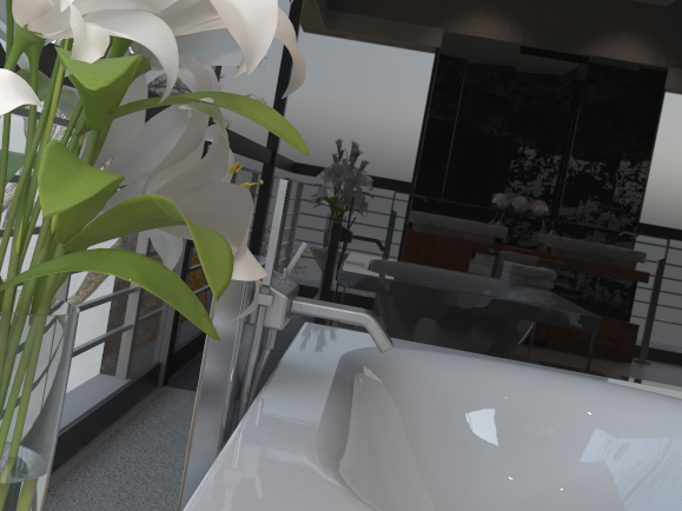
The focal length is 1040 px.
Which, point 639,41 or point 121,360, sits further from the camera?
point 121,360

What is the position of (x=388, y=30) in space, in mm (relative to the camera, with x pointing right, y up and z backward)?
(181, 872, -4060)

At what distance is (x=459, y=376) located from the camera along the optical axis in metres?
2.74

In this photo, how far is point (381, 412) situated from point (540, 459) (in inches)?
19.6

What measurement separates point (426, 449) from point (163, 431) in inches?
45.1

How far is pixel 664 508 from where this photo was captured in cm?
258

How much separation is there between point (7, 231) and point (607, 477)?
2.17m

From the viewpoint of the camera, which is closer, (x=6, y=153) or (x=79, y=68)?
(x=79, y=68)

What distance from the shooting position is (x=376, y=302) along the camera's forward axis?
4111 mm

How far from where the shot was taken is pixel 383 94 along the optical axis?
407 cm

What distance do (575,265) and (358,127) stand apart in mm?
994

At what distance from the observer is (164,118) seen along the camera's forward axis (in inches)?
35.6

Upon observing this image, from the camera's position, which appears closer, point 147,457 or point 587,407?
point 587,407

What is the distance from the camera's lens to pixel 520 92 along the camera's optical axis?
13.3 feet

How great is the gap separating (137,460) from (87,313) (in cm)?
81

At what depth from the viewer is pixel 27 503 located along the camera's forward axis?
809mm

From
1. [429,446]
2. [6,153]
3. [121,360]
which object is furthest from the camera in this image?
[121,360]

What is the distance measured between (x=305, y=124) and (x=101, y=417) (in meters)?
1.46

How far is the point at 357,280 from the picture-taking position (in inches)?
162

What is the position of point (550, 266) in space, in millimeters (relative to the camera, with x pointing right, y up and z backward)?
(810, -44, -4080)

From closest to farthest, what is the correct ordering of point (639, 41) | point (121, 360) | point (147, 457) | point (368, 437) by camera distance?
1. point (368, 437)
2. point (147, 457)
3. point (639, 41)
4. point (121, 360)

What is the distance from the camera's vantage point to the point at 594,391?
2770mm

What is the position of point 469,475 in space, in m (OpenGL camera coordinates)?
(0.33, -0.56, -2.67)
